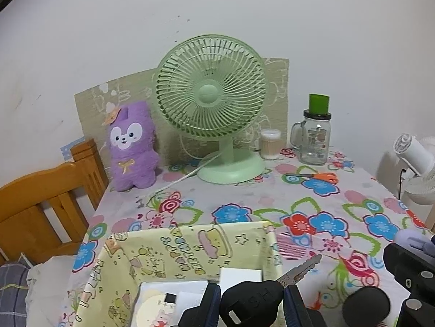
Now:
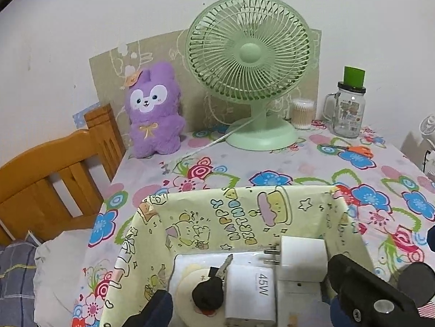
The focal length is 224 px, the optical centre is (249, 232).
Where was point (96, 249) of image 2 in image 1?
[78, 275]
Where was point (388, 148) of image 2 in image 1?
[356, 172]
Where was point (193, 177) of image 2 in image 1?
[163, 211]
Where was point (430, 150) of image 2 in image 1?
[406, 169]
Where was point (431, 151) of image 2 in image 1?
[407, 169]
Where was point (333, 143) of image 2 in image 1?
[299, 171]
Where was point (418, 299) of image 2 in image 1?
[365, 322]
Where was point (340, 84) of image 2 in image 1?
[306, 112]
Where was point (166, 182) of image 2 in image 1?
[140, 215]
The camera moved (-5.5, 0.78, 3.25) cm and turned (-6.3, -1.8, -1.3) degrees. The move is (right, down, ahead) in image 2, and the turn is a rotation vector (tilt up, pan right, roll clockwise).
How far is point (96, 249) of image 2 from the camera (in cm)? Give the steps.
Match in image 1: (78, 275)
Lens distortion: too large to triangulate
Depth ≈ 28.3 cm
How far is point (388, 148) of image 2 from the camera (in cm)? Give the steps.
Match in image 1: (356, 172)
Lens distortion: too large to triangulate
Depth ≈ 46.8 cm
